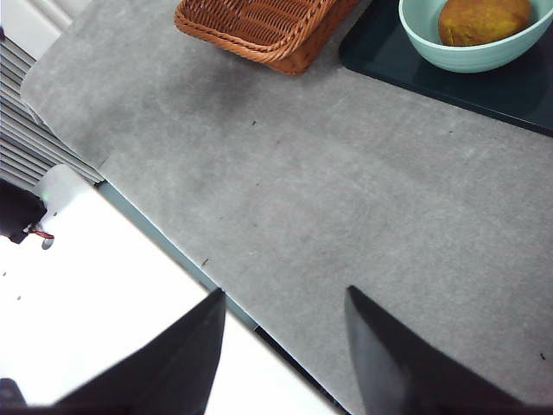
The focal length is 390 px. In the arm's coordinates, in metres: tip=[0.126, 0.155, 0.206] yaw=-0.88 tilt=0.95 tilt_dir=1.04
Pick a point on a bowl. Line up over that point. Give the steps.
Bowl: pixel (419, 15)
Where the gripper would land: (398, 367)
Offset right in the picture ≈ 0.065 m
Offset up in the picture ≈ 0.278 m
Picture right, in the arm's axes = (cos(yaw), sin(yaw)) = (cos(-0.88), sin(-0.88)) = (0.637, -0.771)
Picture up, in the arm's axes = (-sin(yaw), cos(yaw)) = (0.771, 0.637)
Move = offset right × picture right + offset up × picture up = 0.065 × (0.637, -0.771) + 0.278 × (0.771, 0.637) = (0.256, 0.127) m
New position = tip + move = (0.126, 0.155) + (0.256, 0.127) = (0.382, 0.282) m
Distance to move = √(0.256² + 0.127²) = 0.286 m
Lined up to begin with (within 0.02 m)? 0.286 ≥ 0.02, so no
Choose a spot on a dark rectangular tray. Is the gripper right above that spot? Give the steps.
Dark rectangular tray: pixel (513, 94)
Where the gripper would land: (398, 367)
Offset right in the picture ≈ 0.121 m
Offset up in the picture ≈ 0.200 m
Picture right, in the arm's axes = (cos(yaw), sin(yaw)) = (cos(-0.88), sin(-0.88)) = (0.637, -0.771)
Picture up, in the arm's axes = (-sin(yaw), cos(yaw)) = (0.771, 0.637)
Move = offset right × picture right + offset up × picture up = 0.121 × (0.637, -0.771) + 0.200 × (0.771, 0.637) = (0.231, 0.034) m
New position = tip + move = (0.126, 0.155) + (0.231, 0.034) = (0.357, 0.189) m
Distance to move = √(0.231² + 0.034²) = 0.233 m
Lined up (within 0.02 m)? 0.233 ≥ 0.02, so no
